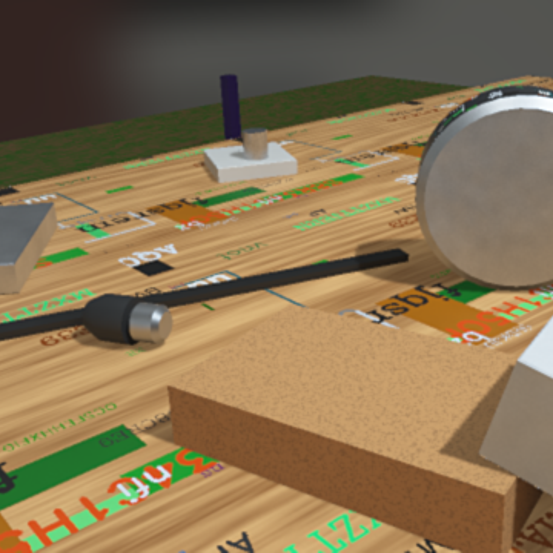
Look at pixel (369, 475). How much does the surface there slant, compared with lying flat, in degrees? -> 90
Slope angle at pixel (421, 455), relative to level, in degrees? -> 0
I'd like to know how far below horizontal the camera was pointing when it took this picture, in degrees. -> 22
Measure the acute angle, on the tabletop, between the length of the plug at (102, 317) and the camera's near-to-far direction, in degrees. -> 66
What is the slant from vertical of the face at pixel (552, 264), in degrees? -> 0
